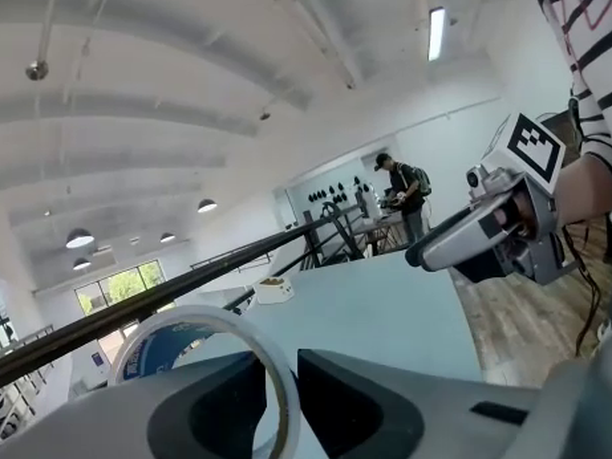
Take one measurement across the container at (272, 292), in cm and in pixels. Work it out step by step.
Actual span ~ 17.5 cm
Edges: (254, 292), (293, 288)
Apparent span = sqrt((293 - 254)**2 + (292 - 288)**2) = 39 px
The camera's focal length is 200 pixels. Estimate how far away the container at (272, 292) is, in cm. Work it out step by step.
Depth = focal length * actual span / apparent span = 200 * 17.5 / 39 = 89.7 cm
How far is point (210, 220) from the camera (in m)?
5.986
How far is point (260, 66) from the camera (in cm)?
246.7
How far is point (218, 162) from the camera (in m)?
5.018
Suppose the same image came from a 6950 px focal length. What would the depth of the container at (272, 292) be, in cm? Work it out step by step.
Depth = focal length * actual span / apparent span = 6950 * 17.5 / 39 = 3118.6 cm
